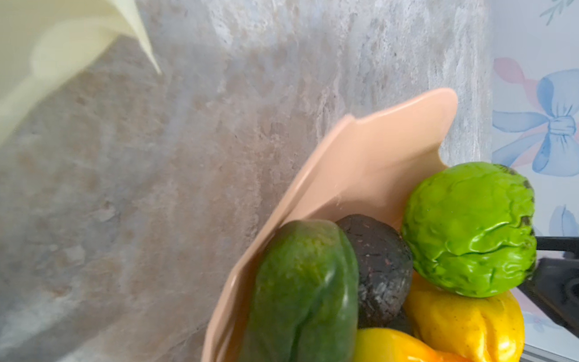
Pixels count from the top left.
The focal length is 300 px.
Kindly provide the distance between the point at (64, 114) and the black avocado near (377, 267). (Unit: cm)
12.3 centimetres

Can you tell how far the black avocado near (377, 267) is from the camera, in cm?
12.6 centimetres

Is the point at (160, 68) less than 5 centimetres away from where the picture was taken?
no

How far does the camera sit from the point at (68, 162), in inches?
3.7 inches

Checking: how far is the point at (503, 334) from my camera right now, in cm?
13.5 centimetres

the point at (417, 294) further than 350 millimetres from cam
no

